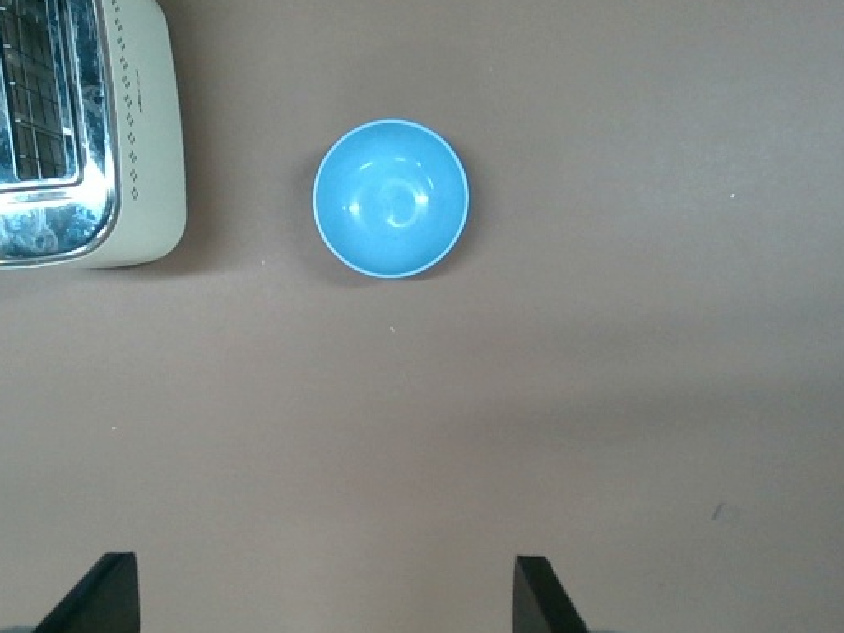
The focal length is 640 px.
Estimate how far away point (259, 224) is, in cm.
61.3
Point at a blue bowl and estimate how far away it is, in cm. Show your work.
Location: (390, 191)
Opposite edges: (390, 120), (390, 277)
Span in pixels = 277 − 120 = 157 px
Real span ≈ 13.6 cm
Depth = focal length × real span / span in pixels = 640 × 13.6 / 157 = 55.4 cm
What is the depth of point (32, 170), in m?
0.46
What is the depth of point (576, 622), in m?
0.12
